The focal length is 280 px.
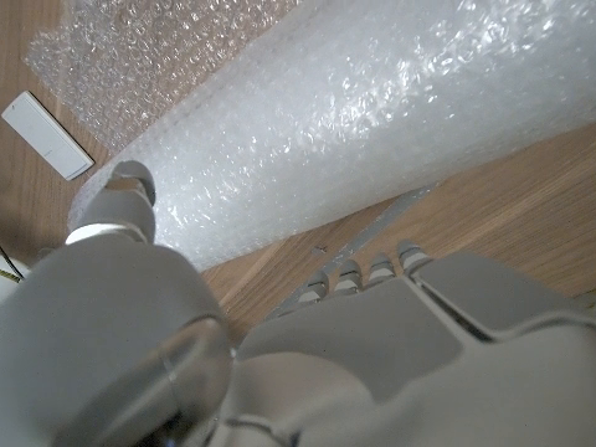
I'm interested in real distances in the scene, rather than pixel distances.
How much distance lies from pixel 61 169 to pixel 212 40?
9.98 inches

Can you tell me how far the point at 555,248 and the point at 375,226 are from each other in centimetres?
20.4

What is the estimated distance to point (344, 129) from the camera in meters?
0.157

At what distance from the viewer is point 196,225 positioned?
8.35 inches

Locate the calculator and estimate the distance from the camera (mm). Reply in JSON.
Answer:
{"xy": [46, 134], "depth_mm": 307}

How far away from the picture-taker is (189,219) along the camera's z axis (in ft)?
0.688

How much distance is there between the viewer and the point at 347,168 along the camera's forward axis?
0.556ft

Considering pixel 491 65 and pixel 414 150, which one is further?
pixel 414 150

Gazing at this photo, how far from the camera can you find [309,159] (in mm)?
170

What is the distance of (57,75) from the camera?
0.883 ft

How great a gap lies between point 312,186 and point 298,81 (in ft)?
0.189

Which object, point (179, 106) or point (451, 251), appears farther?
point (451, 251)

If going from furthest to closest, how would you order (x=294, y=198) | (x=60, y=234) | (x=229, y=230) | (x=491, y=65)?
(x=60, y=234)
(x=229, y=230)
(x=294, y=198)
(x=491, y=65)

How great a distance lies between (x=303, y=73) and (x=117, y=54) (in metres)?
0.205

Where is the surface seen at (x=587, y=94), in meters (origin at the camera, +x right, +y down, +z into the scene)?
(0.136, -0.056, 0.136)

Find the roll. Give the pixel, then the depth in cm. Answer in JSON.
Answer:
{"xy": [396, 112], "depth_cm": 14.8}

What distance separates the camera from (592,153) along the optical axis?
0.858 feet

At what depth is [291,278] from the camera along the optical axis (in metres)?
0.415

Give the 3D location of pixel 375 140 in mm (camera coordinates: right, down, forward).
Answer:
(43, -42, 157)
